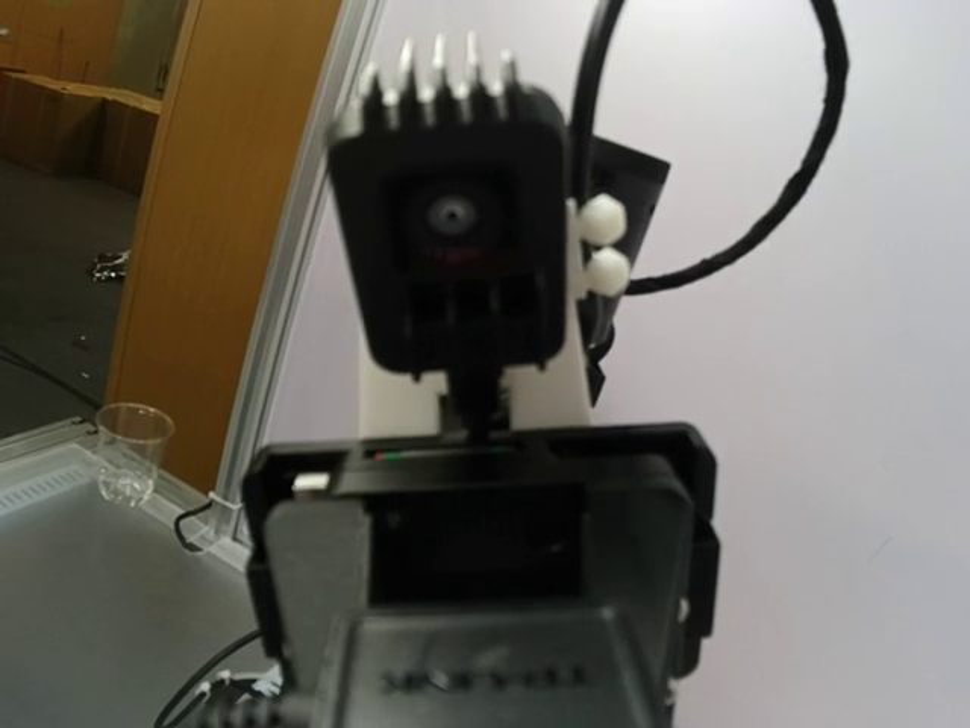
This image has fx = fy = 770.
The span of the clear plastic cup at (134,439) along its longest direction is 118 mm.
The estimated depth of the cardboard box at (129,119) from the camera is 4267 mm.
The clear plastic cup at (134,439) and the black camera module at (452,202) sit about 835 mm from each other.
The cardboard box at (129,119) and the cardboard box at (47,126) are 505 mm apart.
